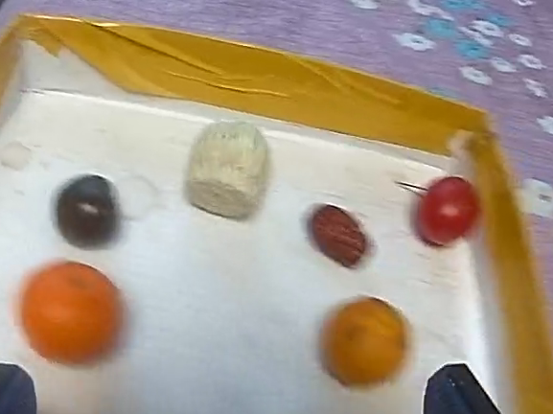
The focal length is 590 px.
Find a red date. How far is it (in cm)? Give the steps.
Location: (338, 232)
Edge pixels: (312, 211), (363, 258)
Size in the image = √((363 − 312)² + (258 − 211)²) = 69 px
True size ≈ 2.8 cm
Depth = focal length × true size ÷ size in the image = 590 × 2.8 ÷ 69 = 23.9 cm
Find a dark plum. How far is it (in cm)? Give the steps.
Location: (86, 208)
Edge pixels: (87, 174), (87, 248)
Size in the image = 248 − 174 = 74 px
True size ≈ 2.7 cm
Depth = focal length × true size ÷ size in the image = 590 × 2.7 ÷ 74 = 21.5 cm
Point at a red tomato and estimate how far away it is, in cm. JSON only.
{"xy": [446, 211], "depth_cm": 23.7}
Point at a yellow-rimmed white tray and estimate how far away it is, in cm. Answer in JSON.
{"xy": [520, 281], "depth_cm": 20.8}
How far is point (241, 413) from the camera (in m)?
0.189
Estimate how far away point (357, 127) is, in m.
0.276
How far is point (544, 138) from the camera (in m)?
0.322
